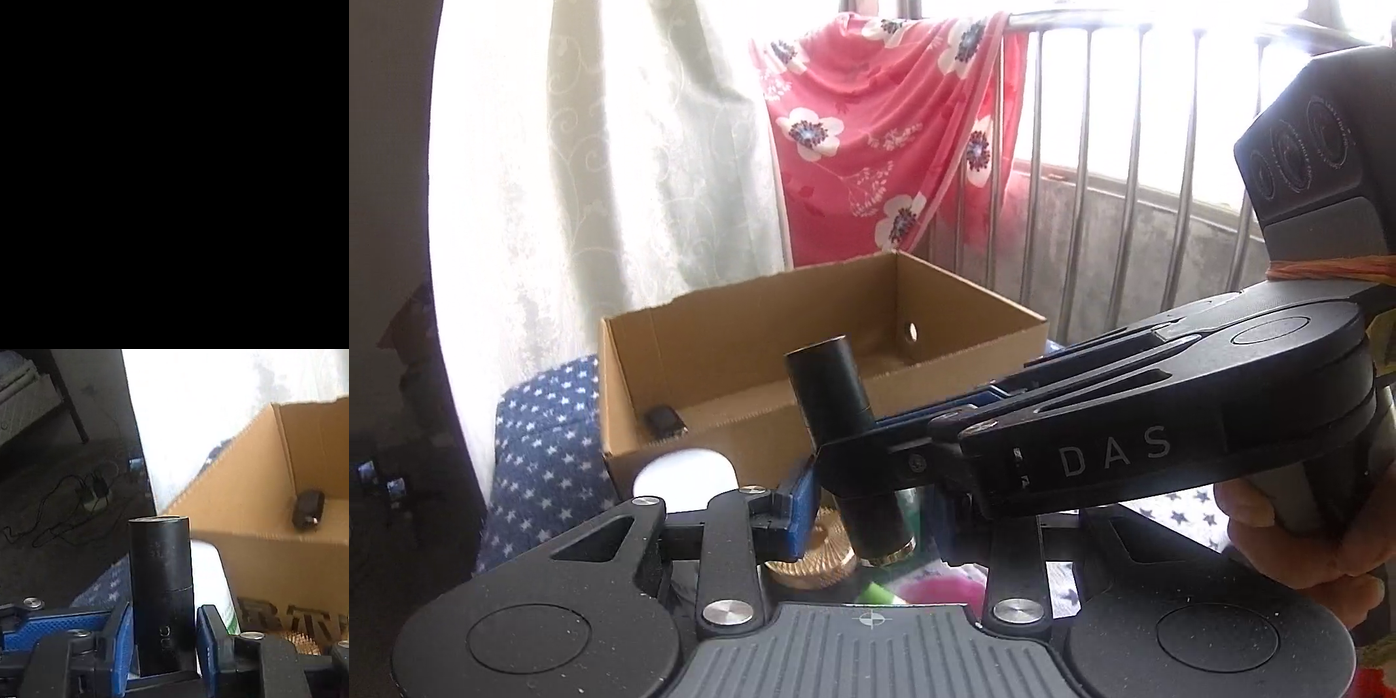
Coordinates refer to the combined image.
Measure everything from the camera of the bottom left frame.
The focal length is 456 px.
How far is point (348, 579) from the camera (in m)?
0.239
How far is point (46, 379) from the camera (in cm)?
223.3
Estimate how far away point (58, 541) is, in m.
1.626
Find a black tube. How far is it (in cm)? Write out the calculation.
Pixel: (159, 565)
Opposite edges: (132, 598), (193, 594)
Size in the image = √((193 − 132)² + (598 − 594)²) = 61 px
True size ≈ 1.8 cm
Depth = focal length × true size / size in the image = 456 × 1.8 / 61 = 13.5 cm
